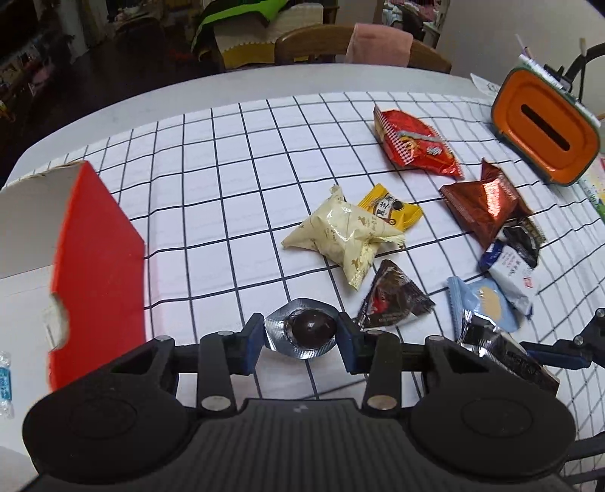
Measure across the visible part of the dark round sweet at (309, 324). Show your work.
Real size ≈ 2.1 cm
Edge pixels: (308, 309), (313, 348)
Apparent size = sqrt((313 - 308)^2 + (348 - 309)^2) = 39 px
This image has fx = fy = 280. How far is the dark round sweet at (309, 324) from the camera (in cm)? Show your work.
Distance = focal length * real size / apparent size = 280 * 2.1 / 39 = 15.1 cm
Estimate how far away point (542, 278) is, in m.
0.238
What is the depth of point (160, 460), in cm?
3.9
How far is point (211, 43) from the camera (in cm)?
133.2
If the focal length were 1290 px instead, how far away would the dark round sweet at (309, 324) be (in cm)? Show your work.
Distance = focal length * real size / apparent size = 1290 * 2.1 / 39 = 69.5 cm
